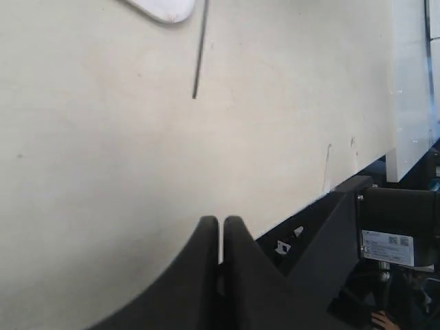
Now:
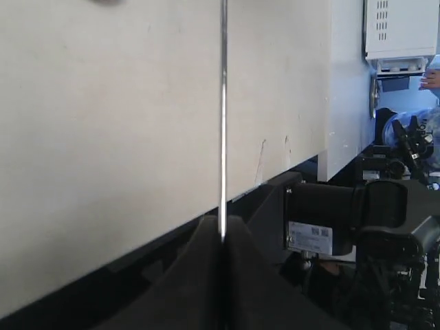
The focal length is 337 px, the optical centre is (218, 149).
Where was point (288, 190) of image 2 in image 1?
[359, 197]
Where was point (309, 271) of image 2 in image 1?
[388, 283]
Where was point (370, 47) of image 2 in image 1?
[434, 31]
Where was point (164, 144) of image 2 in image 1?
[232, 159]
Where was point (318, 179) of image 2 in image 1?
[388, 180]
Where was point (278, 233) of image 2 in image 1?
[351, 242]
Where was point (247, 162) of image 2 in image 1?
[313, 170]
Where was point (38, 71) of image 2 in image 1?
[118, 101]
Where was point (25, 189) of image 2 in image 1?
[111, 215]
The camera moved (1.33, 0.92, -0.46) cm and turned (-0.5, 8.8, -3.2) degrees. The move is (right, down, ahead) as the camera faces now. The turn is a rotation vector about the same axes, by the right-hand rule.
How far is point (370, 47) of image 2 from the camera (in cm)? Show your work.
Match in image 1: (434, 31)
Lens distortion: small
Corrected for the turn = (434, 31) rotated by (0.5, -8.8, 3.2) degrees = (373, 47)
Disparity in x = 373 - 370 = 3 px, too small to triangulate
Depth ≈ 139.7 cm
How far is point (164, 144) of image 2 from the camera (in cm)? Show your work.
Match in image 1: (232, 159)
Lens distortion: small
Corrected for the turn = (232, 159) rotated by (0.5, -8.8, 3.2) degrees = (180, 155)
Disparity in x = 180 - 164 = 16 px
Pixels from centre = 180 - 218 = -38 px
Depth = (focal length · move right - pixels from centre · move ahead) / disparity = (337 · 1.33 - (-38) · (-0.46)) / 16 = (448.21 - 17.48) / 16 = 430.73 / 16 = 26.9 cm
